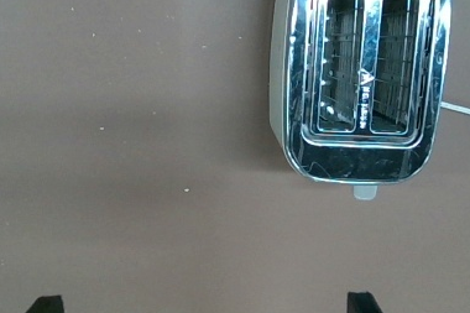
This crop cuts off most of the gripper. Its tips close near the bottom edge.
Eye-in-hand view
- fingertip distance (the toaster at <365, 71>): 33.9 cm
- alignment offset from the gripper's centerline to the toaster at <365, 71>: right: 13.5 cm; up: 8.0 cm
